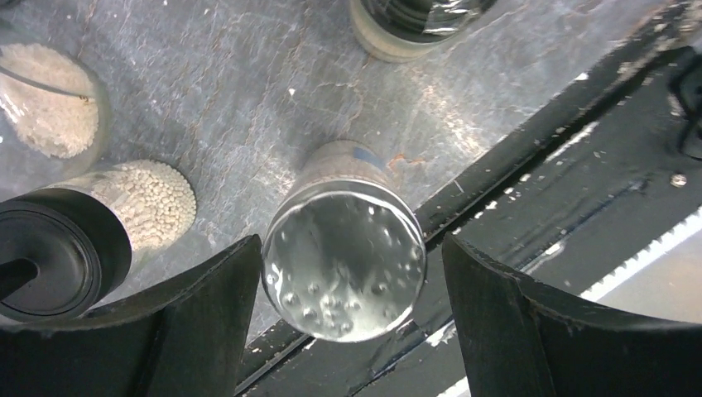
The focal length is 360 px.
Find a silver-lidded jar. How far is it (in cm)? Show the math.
Pixel: (344, 252)
Endpoints: (280, 206), (419, 291)
Span in pixels = √((419 − 280)² + (291 − 206)²) = 163 px
Actual span ≈ 5.6 cm
Distance = focal length × actual span ÷ span in pixels = 360 × 5.6 ÷ 163 = 12.4 cm
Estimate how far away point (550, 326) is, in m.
0.07
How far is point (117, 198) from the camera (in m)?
0.19
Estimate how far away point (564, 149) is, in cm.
26.2
